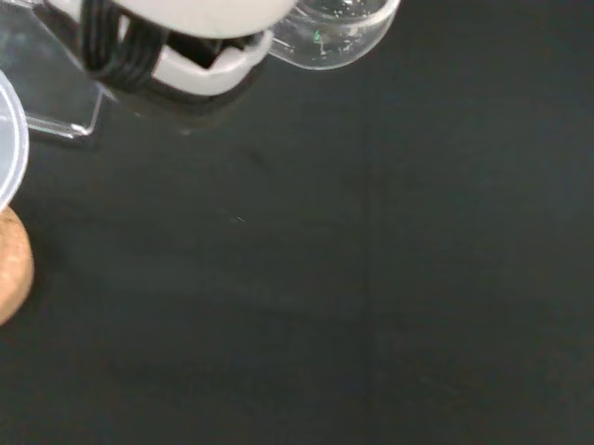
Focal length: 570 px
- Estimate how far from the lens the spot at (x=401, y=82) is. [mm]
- 499 millimetres.
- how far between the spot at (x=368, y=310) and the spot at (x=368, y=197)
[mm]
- 90 millimetres.
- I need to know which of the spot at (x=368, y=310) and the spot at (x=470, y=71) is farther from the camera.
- The spot at (x=470, y=71).
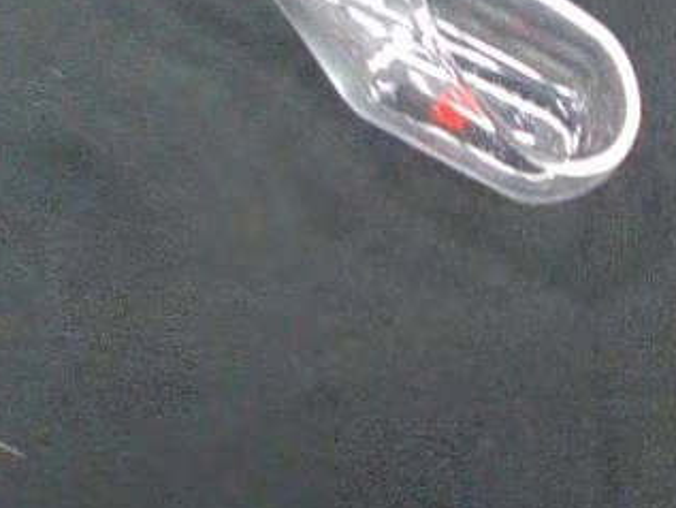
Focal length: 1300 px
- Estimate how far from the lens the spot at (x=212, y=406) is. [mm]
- 224 millimetres.
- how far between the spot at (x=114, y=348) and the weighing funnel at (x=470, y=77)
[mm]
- 78 millimetres.
